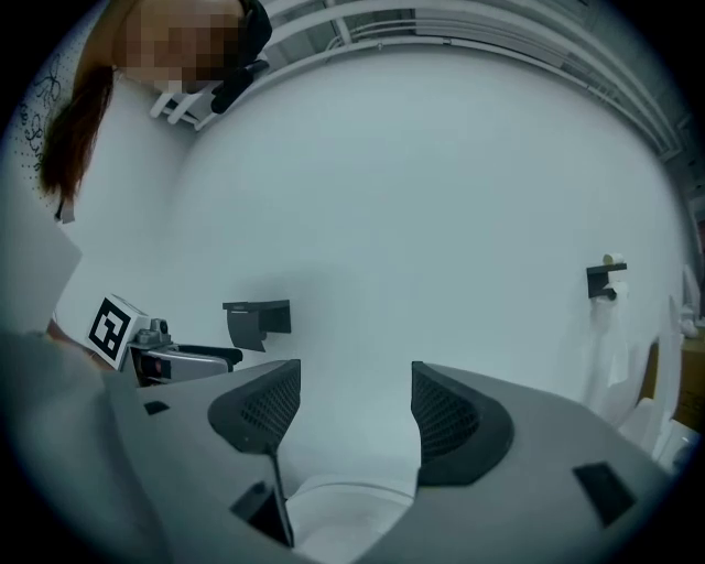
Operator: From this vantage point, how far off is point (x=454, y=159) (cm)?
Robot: About 38.1 cm
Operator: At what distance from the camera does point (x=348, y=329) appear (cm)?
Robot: About 42.1 cm
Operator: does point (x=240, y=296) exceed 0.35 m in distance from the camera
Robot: Yes
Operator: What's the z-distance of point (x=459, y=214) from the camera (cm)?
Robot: About 37.2 cm
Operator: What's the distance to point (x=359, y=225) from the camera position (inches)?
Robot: About 17.2 in
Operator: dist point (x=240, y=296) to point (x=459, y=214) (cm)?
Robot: About 72.7 cm
